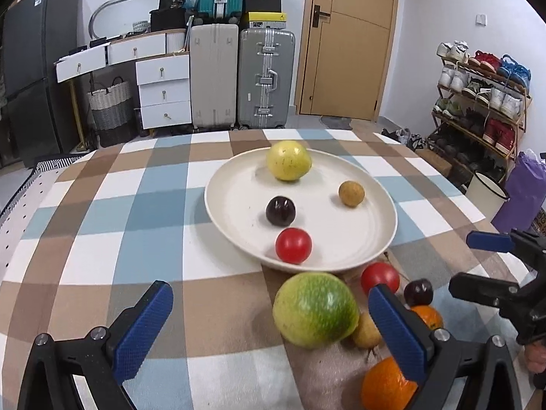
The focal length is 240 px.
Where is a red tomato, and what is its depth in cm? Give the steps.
Pixel: (294, 243)
Endpoints: (276, 242), (311, 249)
Size in the image = sqrt((311 - 276)^2 + (249 - 242)^2) = 36 px
True size: about 2.7 cm
Distance from the camera = focal length * true size / size in the image = 240 * 2.7 / 36 = 18.0 cm
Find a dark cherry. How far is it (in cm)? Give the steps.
Pixel: (281, 209)
Endpoints: (268, 203), (293, 220)
Size in the image = sqrt((293 - 268)^2 + (220 - 203)^2) = 30 px
True size: about 2.8 cm
Distance from the camera = focal length * true size / size in the image = 240 * 2.8 / 30 = 22.4 cm
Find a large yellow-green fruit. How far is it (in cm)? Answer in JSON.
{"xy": [315, 311], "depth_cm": 11.7}
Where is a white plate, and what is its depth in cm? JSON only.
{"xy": [347, 236], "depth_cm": 22.0}
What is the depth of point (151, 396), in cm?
10.1
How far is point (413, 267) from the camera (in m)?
0.198
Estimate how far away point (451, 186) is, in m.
0.339
